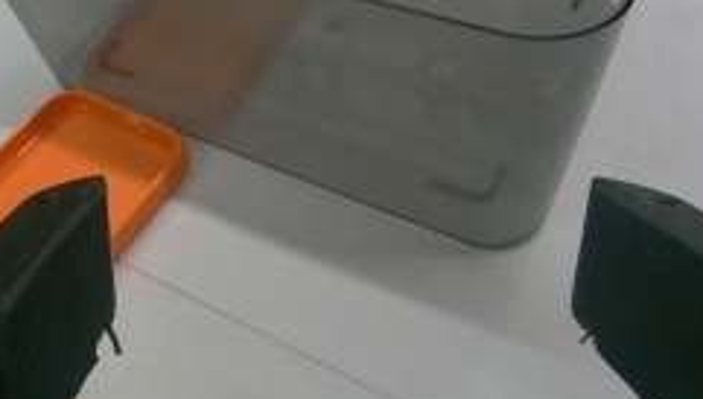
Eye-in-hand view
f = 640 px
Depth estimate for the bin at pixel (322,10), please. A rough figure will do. 6 inches
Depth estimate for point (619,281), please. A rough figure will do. 4 inches
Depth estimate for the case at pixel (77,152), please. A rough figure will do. 10 inches
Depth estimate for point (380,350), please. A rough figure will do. 8 inches
